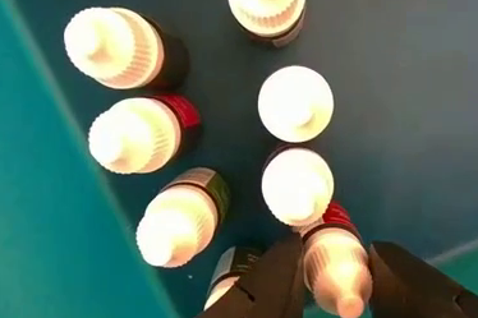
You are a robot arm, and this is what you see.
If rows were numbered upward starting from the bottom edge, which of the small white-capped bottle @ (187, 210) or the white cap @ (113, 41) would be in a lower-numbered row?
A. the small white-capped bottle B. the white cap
A.
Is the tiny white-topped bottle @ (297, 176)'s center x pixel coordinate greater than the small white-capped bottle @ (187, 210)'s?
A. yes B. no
A.
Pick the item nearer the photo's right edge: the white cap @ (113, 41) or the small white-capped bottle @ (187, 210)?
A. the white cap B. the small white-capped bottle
B.
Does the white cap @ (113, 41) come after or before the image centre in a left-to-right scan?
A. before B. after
A.
